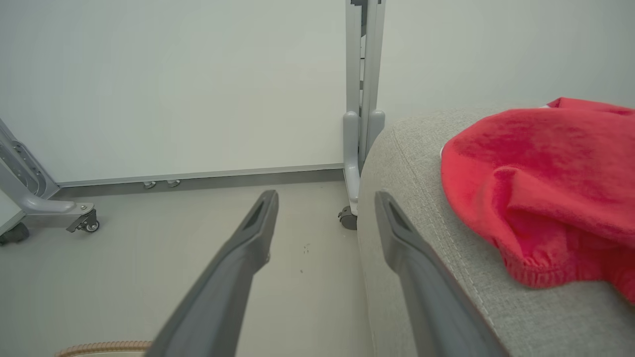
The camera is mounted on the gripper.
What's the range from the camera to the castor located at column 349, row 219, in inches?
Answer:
23.5 in
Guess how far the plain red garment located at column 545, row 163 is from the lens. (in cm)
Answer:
15.1 cm
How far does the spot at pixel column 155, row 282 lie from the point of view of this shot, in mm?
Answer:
540 mm
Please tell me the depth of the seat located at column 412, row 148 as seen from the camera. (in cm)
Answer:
28.9 cm
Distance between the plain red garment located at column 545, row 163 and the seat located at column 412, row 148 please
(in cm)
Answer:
14.4 cm
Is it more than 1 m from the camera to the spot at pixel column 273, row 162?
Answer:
no
